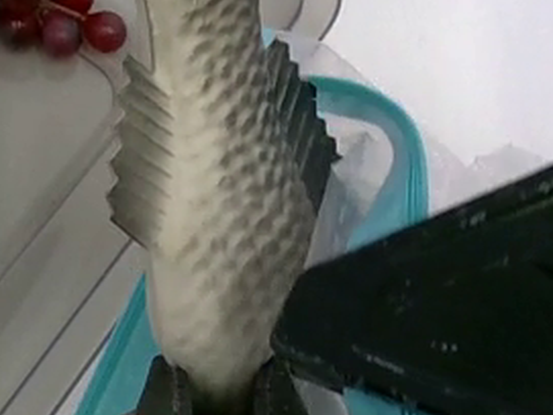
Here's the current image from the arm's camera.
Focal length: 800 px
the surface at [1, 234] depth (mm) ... 347
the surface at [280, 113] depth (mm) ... 135
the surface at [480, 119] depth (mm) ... 462
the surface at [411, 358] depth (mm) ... 101
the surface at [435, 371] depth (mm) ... 99
